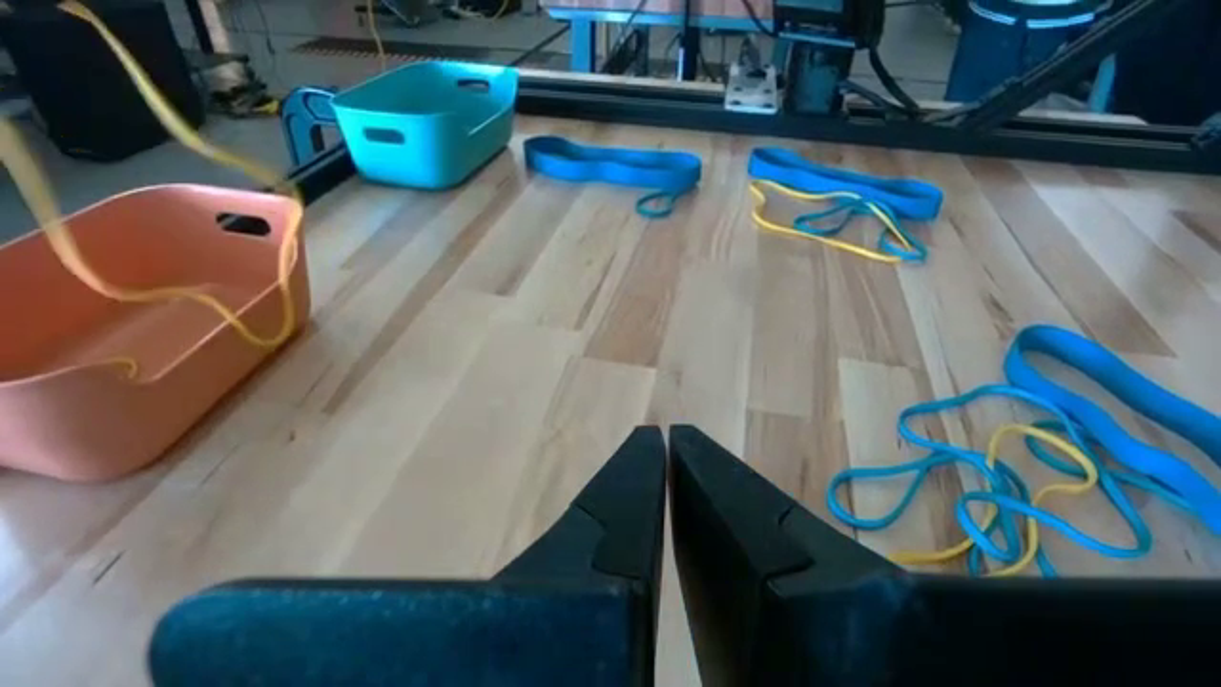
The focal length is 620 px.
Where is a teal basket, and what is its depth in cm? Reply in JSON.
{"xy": [395, 121], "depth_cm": 42.7}
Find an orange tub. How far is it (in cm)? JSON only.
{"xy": [90, 418], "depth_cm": 21.4}
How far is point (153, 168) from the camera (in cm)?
268.3
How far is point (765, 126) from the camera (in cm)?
58.5
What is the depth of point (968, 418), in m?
0.28
